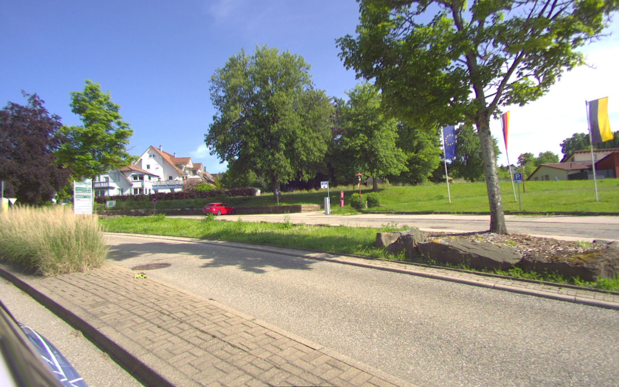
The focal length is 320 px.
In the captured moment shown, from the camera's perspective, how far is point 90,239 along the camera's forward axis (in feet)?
20.6

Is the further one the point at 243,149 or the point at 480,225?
the point at 243,149

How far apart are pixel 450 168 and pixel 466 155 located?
510 cm

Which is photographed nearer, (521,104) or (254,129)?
(521,104)

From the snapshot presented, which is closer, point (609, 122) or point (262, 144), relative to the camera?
point (609, 122)

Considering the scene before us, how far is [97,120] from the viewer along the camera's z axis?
75.9 feet

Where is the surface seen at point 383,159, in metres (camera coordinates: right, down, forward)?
(9.51, -3.90, 38.82)

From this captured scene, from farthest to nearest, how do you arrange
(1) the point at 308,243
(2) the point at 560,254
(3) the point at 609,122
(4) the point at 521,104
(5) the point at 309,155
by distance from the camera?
(5) the point at 309,155 → (3) the point at 609,122 → (1) the point at 308,243 → (4) the point at 521,104 → (2) the point at 560,254

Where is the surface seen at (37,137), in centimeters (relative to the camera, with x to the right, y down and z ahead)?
(-3817, -762, 4596)

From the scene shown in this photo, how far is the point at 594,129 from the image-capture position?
72.7 feet

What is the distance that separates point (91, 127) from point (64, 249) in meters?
19.9

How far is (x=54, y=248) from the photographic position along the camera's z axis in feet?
19.2

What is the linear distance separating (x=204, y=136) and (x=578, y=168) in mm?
63065

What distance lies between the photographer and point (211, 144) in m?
43.5

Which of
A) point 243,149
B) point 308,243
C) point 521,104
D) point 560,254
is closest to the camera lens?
point 560,254

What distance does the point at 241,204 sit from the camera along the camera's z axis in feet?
141

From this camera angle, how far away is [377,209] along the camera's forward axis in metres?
31.9

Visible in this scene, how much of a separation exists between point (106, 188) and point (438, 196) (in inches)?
2266

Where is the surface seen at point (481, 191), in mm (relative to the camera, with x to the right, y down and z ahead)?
(21738, -66, 39583)

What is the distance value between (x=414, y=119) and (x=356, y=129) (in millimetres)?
29683

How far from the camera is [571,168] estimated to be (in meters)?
56.9

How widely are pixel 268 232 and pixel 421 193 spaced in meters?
33.0

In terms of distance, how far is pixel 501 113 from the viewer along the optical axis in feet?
25.0
